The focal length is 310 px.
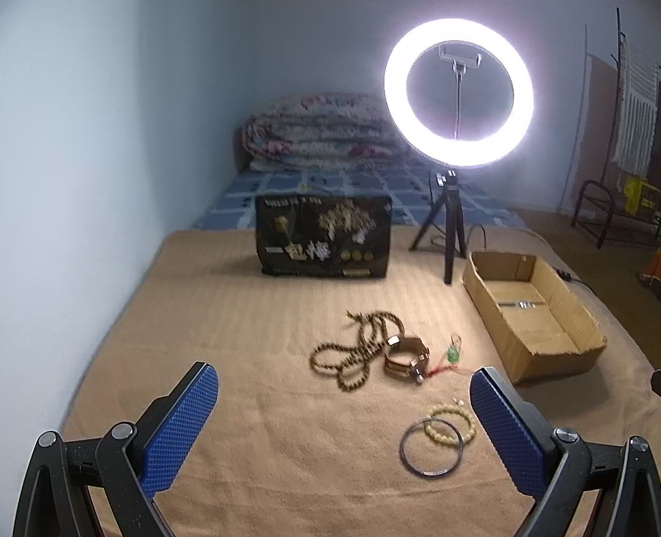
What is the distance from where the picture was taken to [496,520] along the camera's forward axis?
0.191 m

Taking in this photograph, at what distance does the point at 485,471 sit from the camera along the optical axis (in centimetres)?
24.3

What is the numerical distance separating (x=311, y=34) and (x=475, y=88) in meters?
1.295

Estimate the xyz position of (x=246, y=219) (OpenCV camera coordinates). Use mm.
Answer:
(-231, -135, 819)

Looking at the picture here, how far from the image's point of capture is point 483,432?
0.284 meters

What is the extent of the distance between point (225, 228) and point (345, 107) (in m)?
0.707

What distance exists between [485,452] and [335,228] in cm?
40.8

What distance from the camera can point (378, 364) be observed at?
38.2 cm

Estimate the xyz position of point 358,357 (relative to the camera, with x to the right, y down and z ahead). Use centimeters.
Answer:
(3.7, 11.6, 38.9)

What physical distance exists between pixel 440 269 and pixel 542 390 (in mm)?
314

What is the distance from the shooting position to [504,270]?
1.719ft

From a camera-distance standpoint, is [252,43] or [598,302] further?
[252,43]

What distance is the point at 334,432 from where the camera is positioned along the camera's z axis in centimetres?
30.0

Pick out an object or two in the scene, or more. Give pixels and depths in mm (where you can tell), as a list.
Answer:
- folded floral quilt (315, 131): 1158 mm
- metal bangle (432, 449)
- wooden cuff (407, 357): 390 mm
- pale bead bracelet (446, 427)
- black gift bag (323, 237): 528 mm
- tan blanket (260, 464): 265 mm

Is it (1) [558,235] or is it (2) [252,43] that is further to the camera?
(1) [558,235]

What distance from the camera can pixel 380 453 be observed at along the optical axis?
277 millimetres

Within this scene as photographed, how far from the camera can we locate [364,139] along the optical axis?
1186 mm

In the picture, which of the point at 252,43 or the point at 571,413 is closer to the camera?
the point at 571,413
